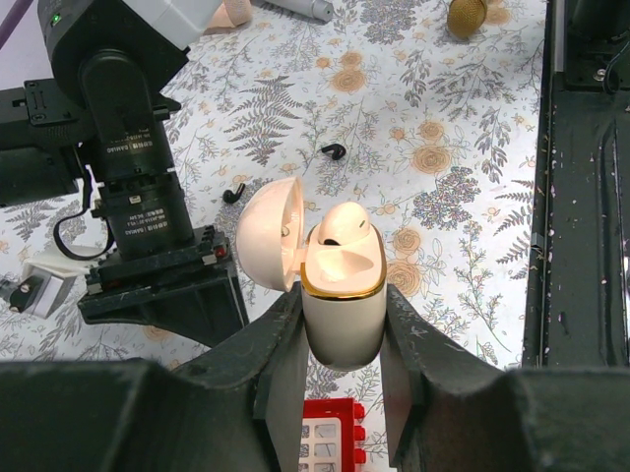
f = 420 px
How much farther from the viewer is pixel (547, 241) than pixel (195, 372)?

~30.3 cm.

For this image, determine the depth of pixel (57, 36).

~23.5 cm.

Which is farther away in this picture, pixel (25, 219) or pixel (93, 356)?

Pixel (25, 219).

